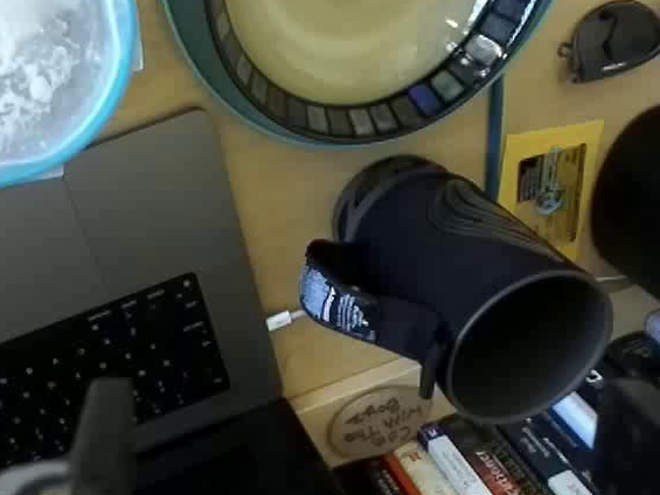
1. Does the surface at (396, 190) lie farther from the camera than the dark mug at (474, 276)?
Yes.
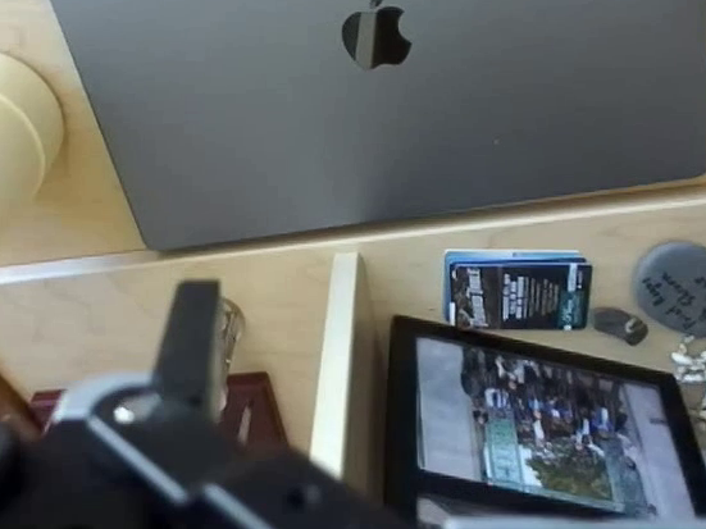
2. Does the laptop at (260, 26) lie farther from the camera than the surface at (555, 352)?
No.
